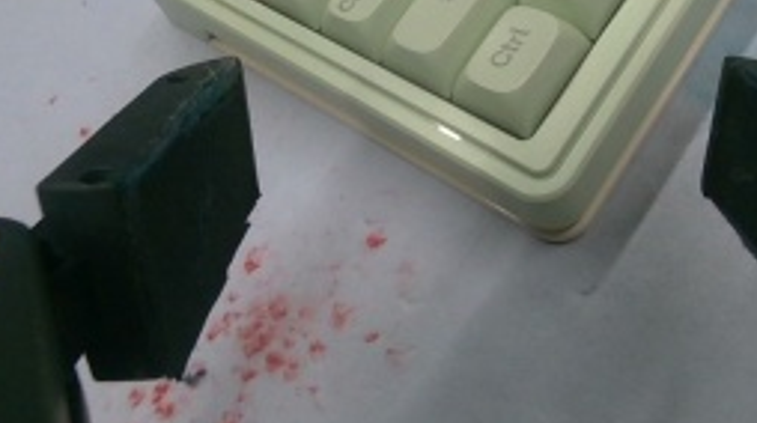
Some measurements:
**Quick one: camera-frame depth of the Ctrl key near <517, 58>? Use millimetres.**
117

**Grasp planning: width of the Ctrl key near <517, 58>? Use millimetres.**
16

